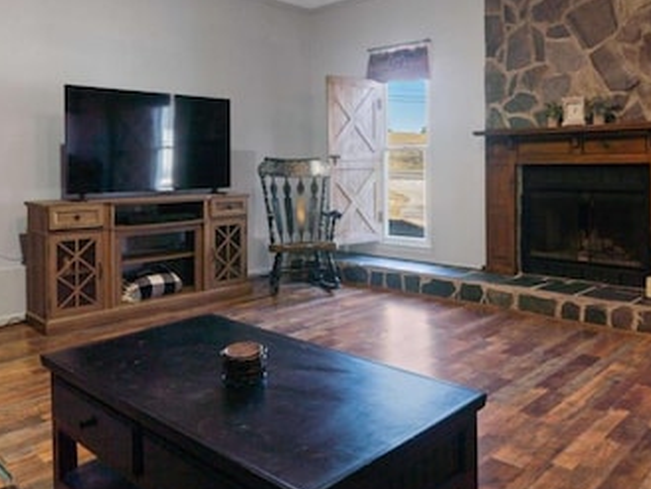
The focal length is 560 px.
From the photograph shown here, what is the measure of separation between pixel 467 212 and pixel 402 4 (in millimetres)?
2069

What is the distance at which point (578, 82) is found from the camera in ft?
12.9

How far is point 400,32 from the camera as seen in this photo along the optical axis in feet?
16.7

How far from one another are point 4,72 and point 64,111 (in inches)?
17.9

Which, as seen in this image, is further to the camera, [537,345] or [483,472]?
[537,345]

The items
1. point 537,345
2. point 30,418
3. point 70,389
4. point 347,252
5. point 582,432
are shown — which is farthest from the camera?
point 347,252

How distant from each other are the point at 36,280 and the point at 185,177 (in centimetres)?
124

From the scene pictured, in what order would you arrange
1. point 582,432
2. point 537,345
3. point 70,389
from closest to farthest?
point 70,389 → point 582,432 → point 537,345

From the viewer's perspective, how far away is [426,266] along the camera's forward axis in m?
5.05

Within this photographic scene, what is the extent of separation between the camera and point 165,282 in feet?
15.1

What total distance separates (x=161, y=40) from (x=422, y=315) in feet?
10.4

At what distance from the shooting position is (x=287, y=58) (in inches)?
229

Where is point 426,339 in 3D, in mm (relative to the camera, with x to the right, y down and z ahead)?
(647, 580, 3554)

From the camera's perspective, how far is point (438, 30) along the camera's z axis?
15.8ft

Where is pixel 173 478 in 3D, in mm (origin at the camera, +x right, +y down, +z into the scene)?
(-349, 548, 1494)

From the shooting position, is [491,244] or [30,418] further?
[491,244]

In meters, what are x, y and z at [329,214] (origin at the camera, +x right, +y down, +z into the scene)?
(0.06, -0.28, 5.15)

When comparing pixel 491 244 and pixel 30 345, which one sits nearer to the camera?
pixel 30 345

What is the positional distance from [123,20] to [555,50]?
3457mm

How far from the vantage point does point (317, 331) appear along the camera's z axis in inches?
152

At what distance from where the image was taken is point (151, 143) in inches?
177

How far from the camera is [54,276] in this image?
4.06 metres

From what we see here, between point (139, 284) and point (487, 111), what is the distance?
3.06 metres
